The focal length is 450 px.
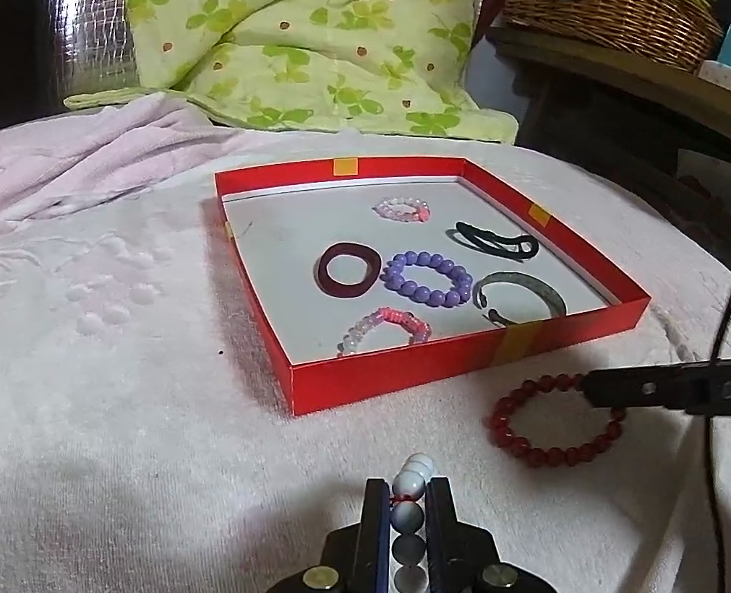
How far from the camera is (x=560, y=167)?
0.695 metres

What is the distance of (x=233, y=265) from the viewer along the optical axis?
306 millimetres

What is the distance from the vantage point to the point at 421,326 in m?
0.247

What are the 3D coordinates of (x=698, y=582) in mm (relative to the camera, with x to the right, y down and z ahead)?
(157, 127, 131)

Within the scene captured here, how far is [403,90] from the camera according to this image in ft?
2.668

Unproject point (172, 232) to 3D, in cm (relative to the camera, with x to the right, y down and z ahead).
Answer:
(-15.8, -5.8, 33.9)

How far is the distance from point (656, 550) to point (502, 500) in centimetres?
8.2

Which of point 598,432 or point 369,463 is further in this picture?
point 598,432

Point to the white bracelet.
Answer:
(410,532)

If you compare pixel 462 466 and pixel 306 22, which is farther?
pixel 306 22

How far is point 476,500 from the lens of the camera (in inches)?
6.66

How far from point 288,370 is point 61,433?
4.76 inches

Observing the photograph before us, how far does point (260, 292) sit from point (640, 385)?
0.218 metres

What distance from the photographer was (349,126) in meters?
0.672

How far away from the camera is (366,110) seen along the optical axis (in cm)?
77.1

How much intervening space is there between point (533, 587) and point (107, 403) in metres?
0.208

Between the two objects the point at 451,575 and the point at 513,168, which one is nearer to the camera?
the point at 451,575

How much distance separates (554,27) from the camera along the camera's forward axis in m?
0.690
